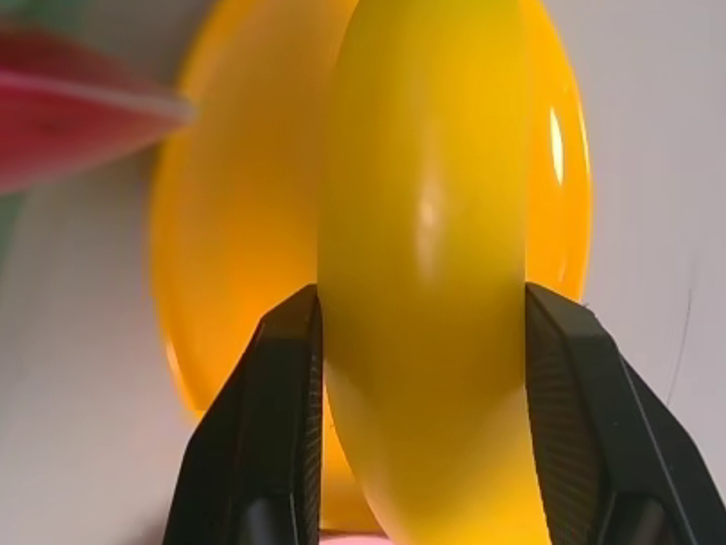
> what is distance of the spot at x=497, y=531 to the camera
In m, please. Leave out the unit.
0.133
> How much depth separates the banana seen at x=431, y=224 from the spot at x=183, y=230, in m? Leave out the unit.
0.069
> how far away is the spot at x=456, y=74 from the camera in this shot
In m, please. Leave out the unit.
0.110
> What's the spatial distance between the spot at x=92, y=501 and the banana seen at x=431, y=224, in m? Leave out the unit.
0.120
